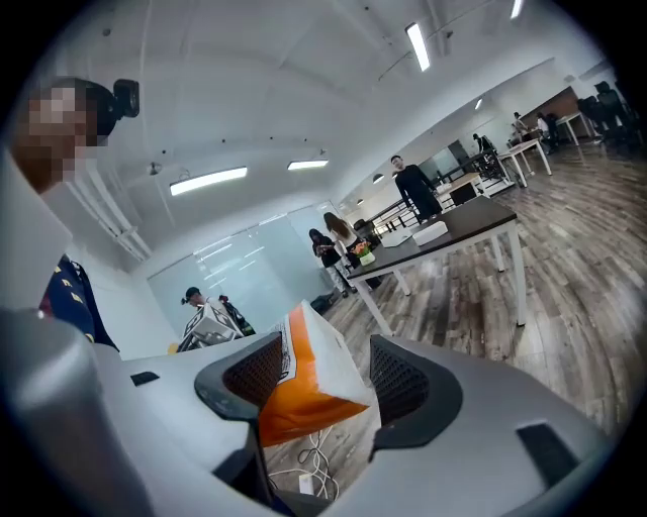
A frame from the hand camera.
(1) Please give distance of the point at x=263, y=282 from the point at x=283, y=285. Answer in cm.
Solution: Somewhere around 44 cm.
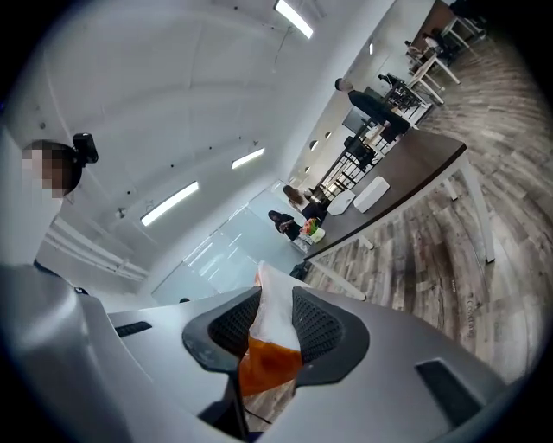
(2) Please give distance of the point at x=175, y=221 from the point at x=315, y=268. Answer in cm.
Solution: Somewhere around 354 cm.
